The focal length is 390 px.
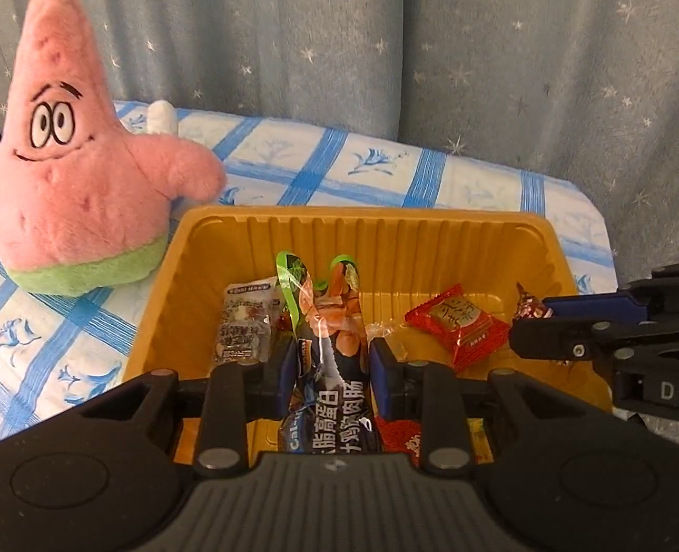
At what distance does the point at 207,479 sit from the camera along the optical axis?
0.057 metres

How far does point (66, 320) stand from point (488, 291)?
360mm

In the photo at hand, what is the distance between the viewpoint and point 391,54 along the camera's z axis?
367mm

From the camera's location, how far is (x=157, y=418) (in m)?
0.074

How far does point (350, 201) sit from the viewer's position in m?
0.377

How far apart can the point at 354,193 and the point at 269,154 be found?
0.380 ft

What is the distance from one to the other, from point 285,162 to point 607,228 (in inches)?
17.81

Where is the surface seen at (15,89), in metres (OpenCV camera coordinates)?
(-0.236, -0.130, 0.186)

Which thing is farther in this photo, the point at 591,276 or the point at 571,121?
the point at 571,121

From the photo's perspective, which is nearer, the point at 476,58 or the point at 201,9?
the point at 476,58

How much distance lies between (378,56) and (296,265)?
0.969 ft

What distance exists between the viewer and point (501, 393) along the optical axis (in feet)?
0.277

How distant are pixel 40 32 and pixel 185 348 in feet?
0.791

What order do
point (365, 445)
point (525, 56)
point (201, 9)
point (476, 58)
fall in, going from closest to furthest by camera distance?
point (365, 445)
point (525, 56)
point (476, 58)
point (201, 9)

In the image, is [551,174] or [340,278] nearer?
[340,278]

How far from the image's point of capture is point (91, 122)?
0.738 ft

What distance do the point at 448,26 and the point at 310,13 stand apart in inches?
6.50

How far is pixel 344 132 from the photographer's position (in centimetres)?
44.4

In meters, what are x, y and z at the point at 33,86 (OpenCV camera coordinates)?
(-0.215, -0.128, 0.187)

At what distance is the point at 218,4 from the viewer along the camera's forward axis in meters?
0.458

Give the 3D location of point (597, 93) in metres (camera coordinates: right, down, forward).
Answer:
(0.297, -0.202, 0.341)

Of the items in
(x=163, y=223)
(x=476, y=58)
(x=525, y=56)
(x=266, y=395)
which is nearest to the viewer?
(x=266, y=395)

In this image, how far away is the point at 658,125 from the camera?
0.319 meters
